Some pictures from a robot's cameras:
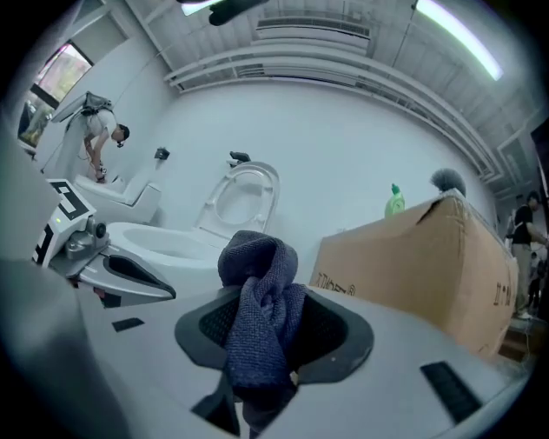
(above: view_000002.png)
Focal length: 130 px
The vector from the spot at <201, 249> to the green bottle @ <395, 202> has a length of 79.2 cm.
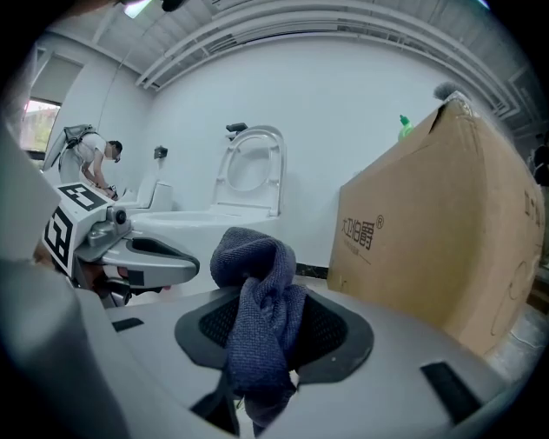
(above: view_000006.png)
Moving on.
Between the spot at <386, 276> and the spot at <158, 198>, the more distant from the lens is the spot at <158, 198>.
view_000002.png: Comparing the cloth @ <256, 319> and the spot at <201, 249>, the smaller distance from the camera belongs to the cloth @ <256, 319>.
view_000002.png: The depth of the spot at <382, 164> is 89.3 cm.
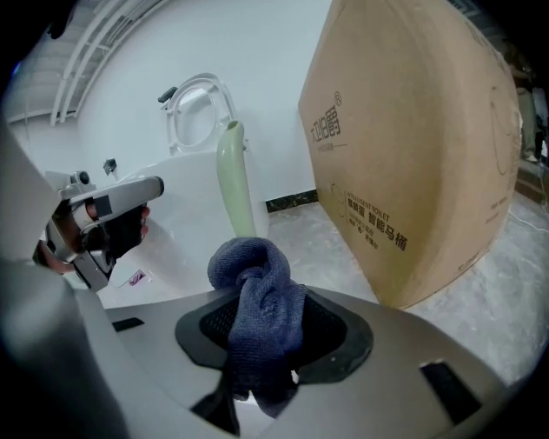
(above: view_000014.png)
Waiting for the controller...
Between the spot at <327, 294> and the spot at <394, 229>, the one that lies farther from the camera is the spot at <394, 229>.
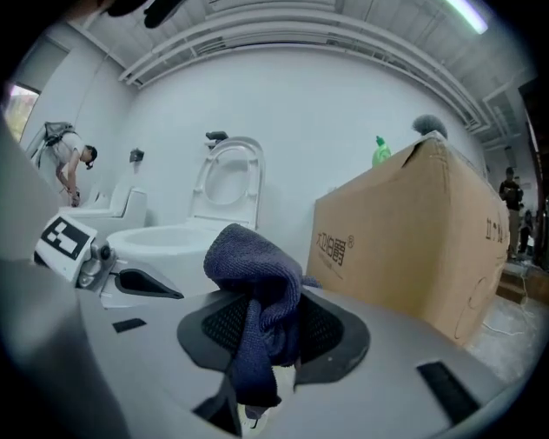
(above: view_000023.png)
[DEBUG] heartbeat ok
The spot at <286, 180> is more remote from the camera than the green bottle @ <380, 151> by 50.9 cm.
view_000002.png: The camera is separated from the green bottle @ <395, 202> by 36.6 cm.
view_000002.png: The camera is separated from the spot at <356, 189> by 87.7 cm.
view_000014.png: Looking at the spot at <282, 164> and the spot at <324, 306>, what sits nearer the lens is the spot at <324, 306>.
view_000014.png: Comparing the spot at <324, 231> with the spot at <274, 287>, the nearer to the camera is the spot at <274, 287>.
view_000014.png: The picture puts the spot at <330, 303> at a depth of 7.0 cm.
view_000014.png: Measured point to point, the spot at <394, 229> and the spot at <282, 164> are 74.7 cm apart.
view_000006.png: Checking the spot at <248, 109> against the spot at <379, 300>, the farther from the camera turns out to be the spot at <248, 109>.
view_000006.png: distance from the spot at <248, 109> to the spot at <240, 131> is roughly 26.9 cm
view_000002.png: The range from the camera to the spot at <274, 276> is 7.4 cm.
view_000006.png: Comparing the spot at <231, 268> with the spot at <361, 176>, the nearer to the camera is the spot at <231, 268>.
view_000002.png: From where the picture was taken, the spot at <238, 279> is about 9.3 cm away.
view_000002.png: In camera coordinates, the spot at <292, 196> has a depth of 92.0 cm.
